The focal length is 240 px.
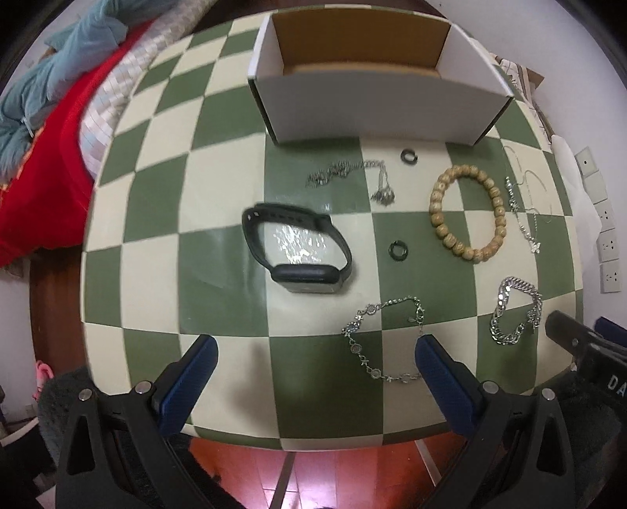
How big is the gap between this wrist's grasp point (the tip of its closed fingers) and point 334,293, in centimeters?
3.3

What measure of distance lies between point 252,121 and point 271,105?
62 millimetres

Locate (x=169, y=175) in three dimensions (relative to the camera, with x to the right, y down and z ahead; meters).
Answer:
(-0.135, -0.083, 0.181)

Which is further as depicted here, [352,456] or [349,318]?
[352,456]

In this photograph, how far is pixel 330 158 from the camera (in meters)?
0.169

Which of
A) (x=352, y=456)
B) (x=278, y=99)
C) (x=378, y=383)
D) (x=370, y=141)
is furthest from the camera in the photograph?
(x=352, y=456)

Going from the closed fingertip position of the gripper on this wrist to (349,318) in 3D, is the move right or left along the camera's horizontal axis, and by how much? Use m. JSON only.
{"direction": "right", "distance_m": 0.023}

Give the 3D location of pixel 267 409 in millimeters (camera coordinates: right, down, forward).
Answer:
(-34, 104, 149)

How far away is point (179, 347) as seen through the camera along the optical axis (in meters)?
0.160

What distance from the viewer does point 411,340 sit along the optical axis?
0.149m

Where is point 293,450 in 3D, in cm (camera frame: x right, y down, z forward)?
(-1.7, 14.0, 14.4)

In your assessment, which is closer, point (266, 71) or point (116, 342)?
point (266, 71)

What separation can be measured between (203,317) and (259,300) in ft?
0.152

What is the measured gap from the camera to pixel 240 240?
16.7 cm

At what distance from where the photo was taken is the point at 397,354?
148 mm

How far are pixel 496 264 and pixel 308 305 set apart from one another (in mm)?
148

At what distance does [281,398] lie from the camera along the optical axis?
5.89 inches

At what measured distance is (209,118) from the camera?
0.186 metres

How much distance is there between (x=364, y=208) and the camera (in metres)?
0.162

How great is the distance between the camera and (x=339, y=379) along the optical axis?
14.9 cm

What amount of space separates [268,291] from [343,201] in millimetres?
81

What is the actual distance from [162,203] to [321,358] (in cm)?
18.4

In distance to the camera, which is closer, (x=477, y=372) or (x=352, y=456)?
(x=477, y=372)

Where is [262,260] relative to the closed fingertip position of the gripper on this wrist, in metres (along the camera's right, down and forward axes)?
(-0.033, -0.039, 0.017)

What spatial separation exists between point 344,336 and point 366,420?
67 millimetres

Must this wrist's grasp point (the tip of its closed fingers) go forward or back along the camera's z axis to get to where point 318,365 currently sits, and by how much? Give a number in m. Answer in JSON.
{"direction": "forward", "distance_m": 0.021}

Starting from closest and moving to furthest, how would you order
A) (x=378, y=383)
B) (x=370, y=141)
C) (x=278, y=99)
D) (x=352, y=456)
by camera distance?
(x=278, y=99), (x=378, y=383), (x=370, y=141), (x=352, y=456)
